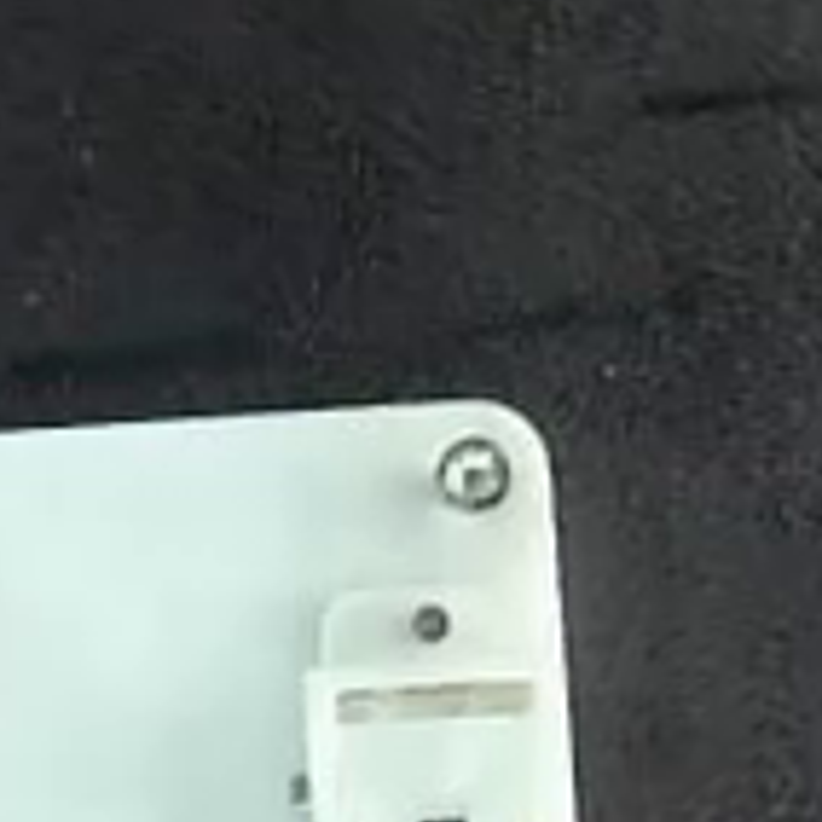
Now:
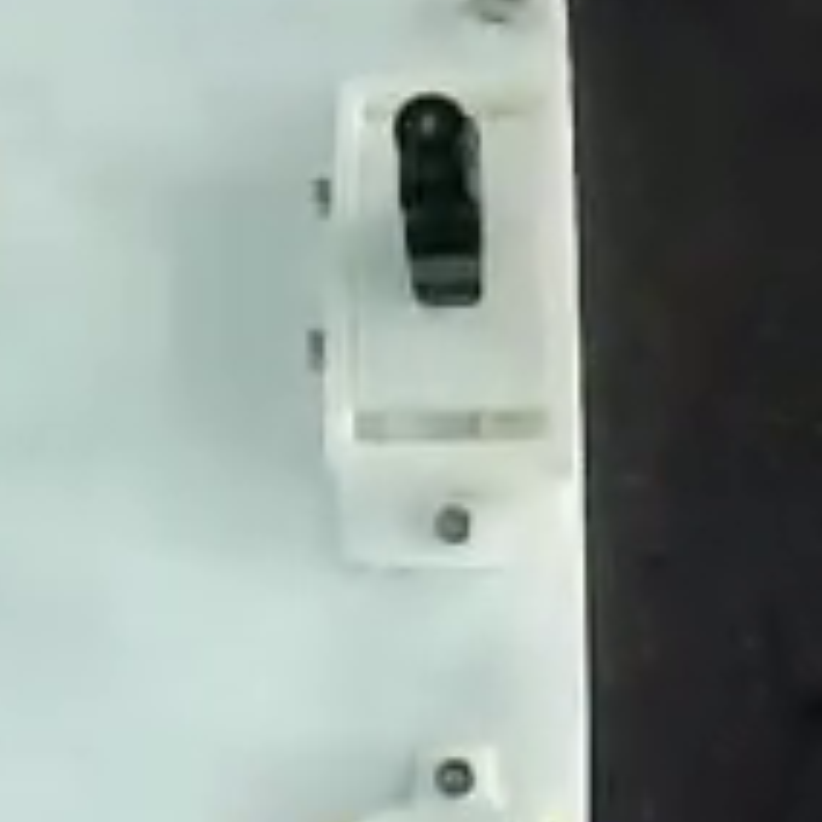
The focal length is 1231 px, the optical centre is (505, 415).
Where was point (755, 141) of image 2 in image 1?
[758, 595]
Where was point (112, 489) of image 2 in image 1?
out of view
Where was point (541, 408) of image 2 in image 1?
out of view
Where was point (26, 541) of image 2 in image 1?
out of view
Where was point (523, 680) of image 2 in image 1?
out of view
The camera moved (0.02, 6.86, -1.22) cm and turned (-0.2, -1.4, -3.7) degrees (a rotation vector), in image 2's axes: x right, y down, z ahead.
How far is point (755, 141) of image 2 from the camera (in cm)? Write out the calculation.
Match in image 1: (758, 595)
Lens distortion: too large to triangulate
Depth by eye ≈ 18.0 cm
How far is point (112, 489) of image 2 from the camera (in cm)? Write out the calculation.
Match in image 1: out of view, so can't triangulate
Depth by eye ≈ 15.8 cm
